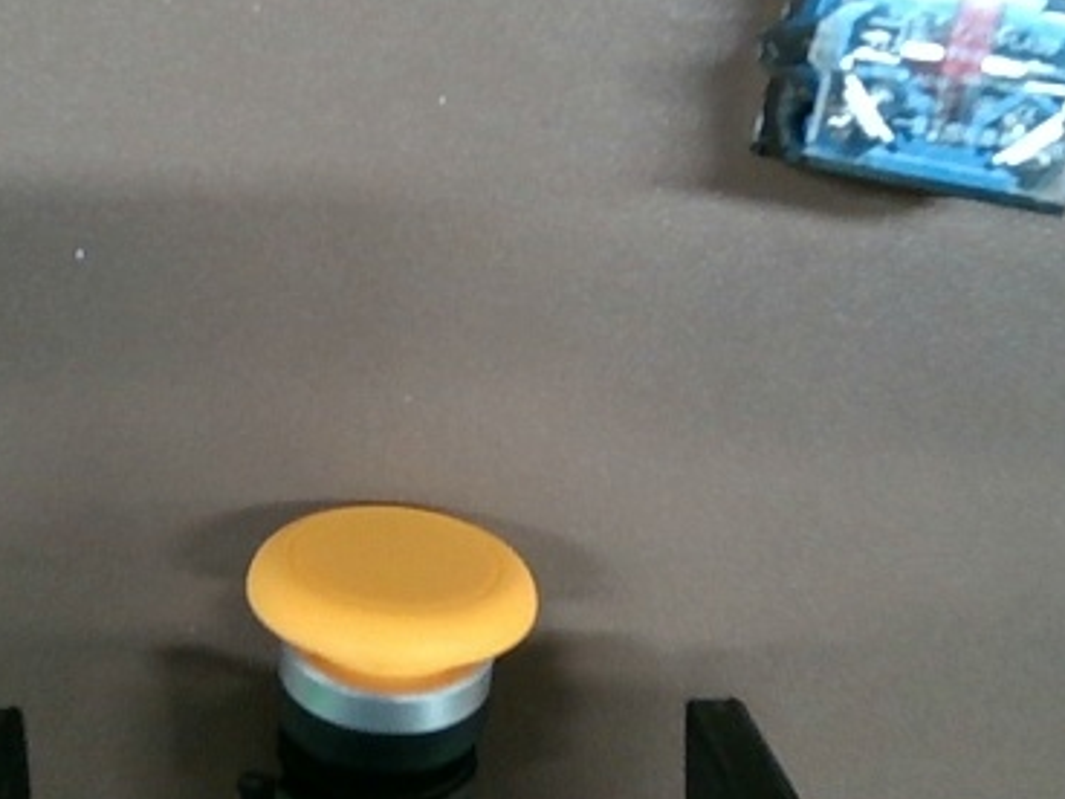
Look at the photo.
To grasp the yellow button at (x=397, y=597), the gripper must open about four centimetres.
The range from the camera to the yellow button at (x=397, y=597) is fourteen centimetres.
